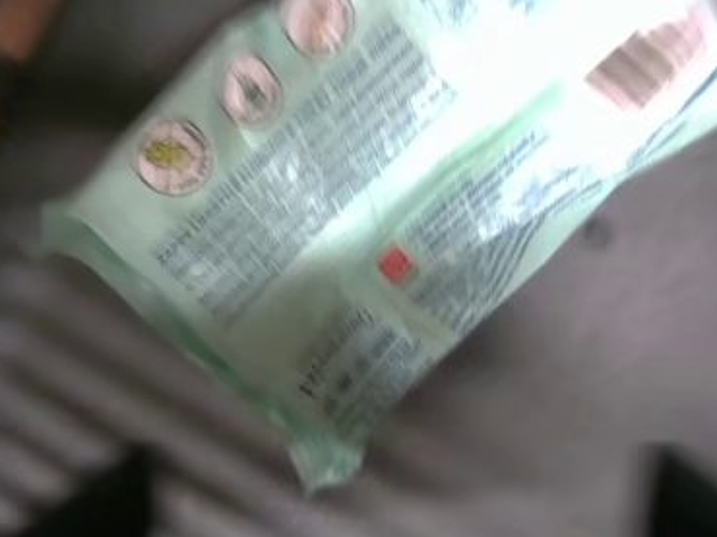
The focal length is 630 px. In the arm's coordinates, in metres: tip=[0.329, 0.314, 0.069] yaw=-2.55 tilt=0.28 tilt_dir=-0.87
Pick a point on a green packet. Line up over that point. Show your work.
Green packet: at (495, 49)
Spot straight below the gripper: (394, 362)
Gap right in the picture: about 0.019 m
Gap up in the picture: about 0.068 m
Picture right, in the arm's axes = (cos(yaw), sin(yaw)) = (cos(-2.55), sin(-2.55)) = (-0.830, -0.558)
Picture up, in the arm's axes = (-sin(yaw), cos(yaw)) = (0.558, -0.830)
Move = gap right * picture right + gap up * picture up = 0.019 * (-0.830, -0.558) + 0.068 * (0.558, -0.830) = (0.022, -0.067) m
New position = tip + move = (0.329, 0.314) + (0.022, -0.067) = (0.351, 0.247) m
Length of the move = sqrt(0.022^2 + (-0.067)^2) = 0.071 m
Already lined up (within 0.02 m)? 0.071 >= 0.02, so no
